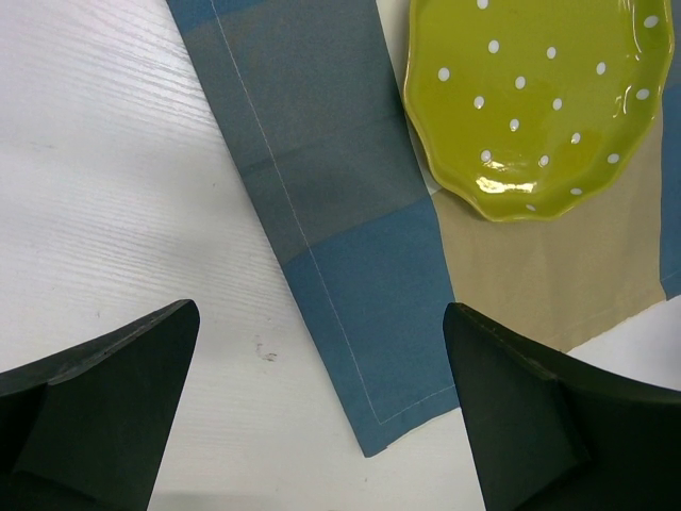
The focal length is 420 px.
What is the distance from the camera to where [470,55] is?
252mm

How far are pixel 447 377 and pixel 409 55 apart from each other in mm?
231

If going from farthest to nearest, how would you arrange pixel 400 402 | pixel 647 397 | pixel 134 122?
pixel 400 402 > pixel 134 122 > pixel 647 397

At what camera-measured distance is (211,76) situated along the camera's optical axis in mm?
223

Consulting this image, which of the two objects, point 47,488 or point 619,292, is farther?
point 619,292

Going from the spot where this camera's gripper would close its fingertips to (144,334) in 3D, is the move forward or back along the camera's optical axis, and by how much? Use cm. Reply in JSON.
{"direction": "back", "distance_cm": 4.1}

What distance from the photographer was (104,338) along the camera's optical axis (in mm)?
104

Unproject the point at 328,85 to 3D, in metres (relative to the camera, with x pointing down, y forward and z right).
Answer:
(-0.102, 0.240, -0.004)

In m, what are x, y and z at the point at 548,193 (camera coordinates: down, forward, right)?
(-0.049, 0.293, 0.151)

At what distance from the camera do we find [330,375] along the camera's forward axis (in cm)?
29.6

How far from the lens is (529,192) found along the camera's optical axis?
29.0cm

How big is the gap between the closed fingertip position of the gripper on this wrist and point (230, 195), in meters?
0.125

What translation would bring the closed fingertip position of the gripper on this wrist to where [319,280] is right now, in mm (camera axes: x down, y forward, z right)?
(-5, 125, -5)

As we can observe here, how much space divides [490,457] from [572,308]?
0.920 feet

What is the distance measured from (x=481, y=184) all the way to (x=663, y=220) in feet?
0.603

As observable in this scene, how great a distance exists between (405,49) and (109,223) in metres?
0.200

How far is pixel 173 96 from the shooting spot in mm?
223

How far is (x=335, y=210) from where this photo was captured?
0.262 metres

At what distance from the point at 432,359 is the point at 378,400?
52 mm

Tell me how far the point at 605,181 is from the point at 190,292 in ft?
0.955

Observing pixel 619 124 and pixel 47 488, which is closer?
pixel 47 488

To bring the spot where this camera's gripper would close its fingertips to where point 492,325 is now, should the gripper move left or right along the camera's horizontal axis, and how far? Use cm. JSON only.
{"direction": "right", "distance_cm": 4.9}

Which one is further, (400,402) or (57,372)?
(400,402)

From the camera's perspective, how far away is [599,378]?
78mm

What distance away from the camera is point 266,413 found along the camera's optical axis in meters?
0.294

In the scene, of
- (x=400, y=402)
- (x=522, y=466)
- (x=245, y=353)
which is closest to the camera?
(x=522, y=466)

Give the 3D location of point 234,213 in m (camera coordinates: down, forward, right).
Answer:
(-0.029, 0.249, -0.061)
